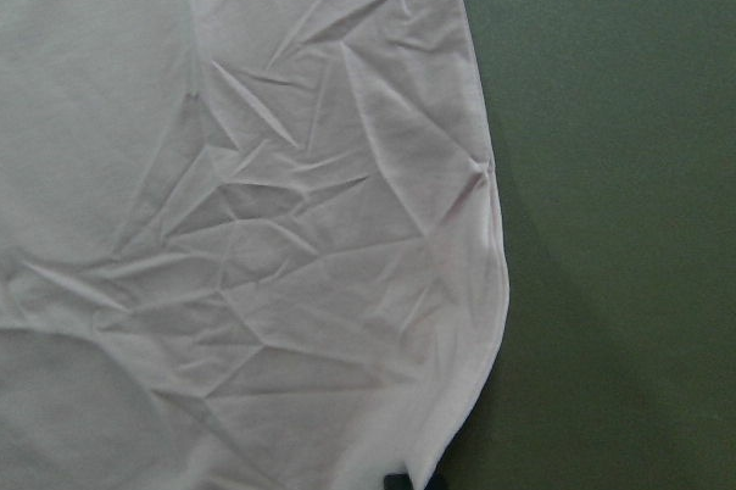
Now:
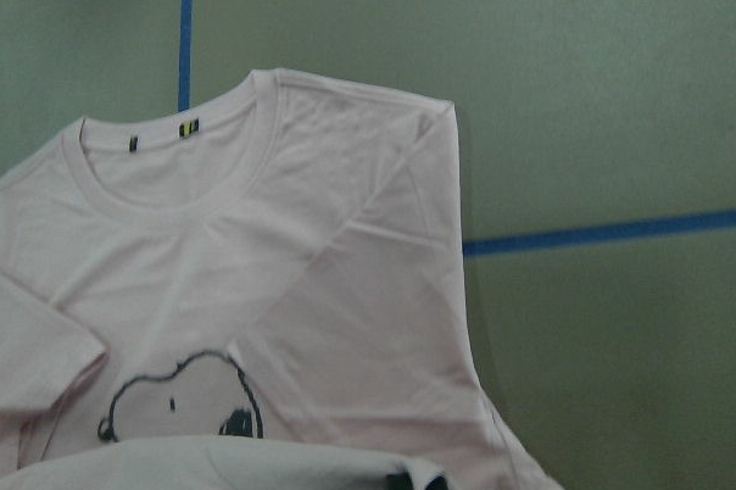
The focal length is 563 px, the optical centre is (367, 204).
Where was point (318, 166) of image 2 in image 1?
out of view
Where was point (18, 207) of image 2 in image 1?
out of view
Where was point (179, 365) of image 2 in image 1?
out of view
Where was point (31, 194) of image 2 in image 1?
out of view
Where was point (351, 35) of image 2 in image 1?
out of view
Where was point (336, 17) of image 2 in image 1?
out of view
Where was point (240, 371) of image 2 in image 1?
out of view
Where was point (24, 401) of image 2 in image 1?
out of view
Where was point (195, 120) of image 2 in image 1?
out of view
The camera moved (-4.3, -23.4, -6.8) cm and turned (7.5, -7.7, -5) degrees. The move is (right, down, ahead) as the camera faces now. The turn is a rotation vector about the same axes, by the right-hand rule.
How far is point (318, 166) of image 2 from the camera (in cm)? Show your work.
Same point in image 1: out of view, so can't triangulate
Estimated depth ≈ 39.0 cm
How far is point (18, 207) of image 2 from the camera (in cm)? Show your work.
Same point in image 1: out of view, so can't triangulate
Estimated depth ≈ 45.4 cm
